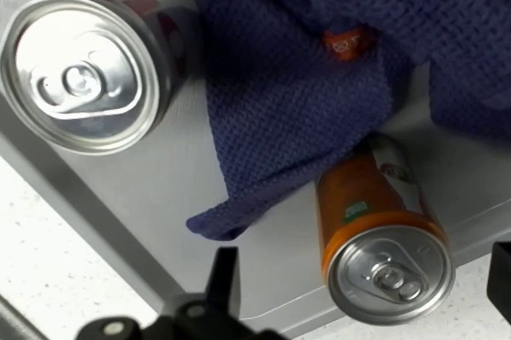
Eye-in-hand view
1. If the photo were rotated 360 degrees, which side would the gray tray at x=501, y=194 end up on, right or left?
Right.
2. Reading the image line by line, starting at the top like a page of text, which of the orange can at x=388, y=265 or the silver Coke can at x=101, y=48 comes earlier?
The silver Coke can.
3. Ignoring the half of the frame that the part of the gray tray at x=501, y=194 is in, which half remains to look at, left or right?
Left.
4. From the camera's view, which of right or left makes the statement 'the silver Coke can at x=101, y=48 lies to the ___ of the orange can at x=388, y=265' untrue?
Right.
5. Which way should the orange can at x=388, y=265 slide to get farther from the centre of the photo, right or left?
Right.
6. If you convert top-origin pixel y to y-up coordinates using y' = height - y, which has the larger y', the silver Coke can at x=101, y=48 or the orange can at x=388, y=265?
The silver Coke can.
